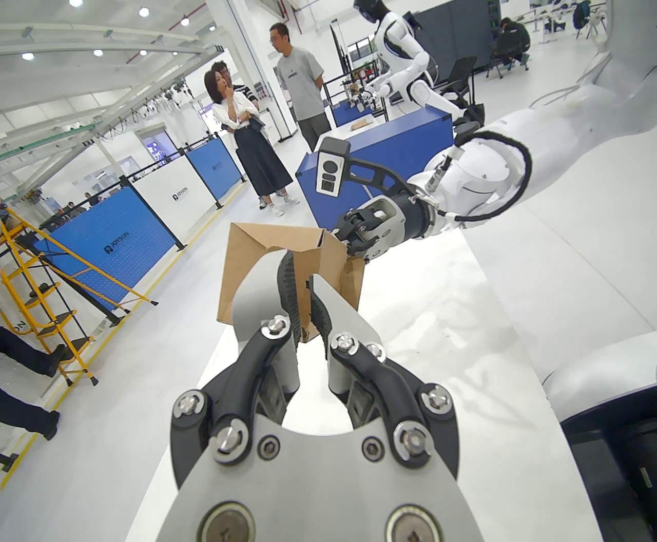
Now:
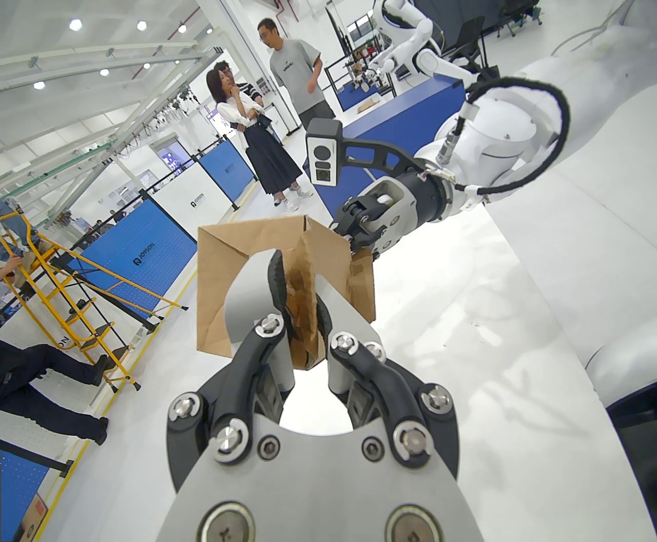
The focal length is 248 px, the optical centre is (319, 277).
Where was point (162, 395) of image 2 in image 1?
[121, 393]
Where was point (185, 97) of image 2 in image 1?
[179, 89]
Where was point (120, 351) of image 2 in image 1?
[79, 342]
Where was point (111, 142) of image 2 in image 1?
[95, 124]
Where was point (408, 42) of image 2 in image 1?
[404, 71]
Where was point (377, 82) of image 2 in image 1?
[371, 104]
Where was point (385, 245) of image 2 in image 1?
[375, 253]
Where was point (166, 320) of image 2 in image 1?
[132, 313]
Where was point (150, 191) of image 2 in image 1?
[130, 178]
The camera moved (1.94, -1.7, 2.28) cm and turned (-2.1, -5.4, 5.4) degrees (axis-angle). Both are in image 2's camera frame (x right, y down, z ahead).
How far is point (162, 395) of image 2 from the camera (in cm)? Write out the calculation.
Same point in image 1: (121, 393)
Lens distortion: too large to triangulate
Estimated depth ≈ 177.5 cm
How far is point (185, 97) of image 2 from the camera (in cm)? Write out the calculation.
Same point in image 1: (179, 89)
Lens distortion: too large to triangulate
Estimated depth ≈ 486.4 cm
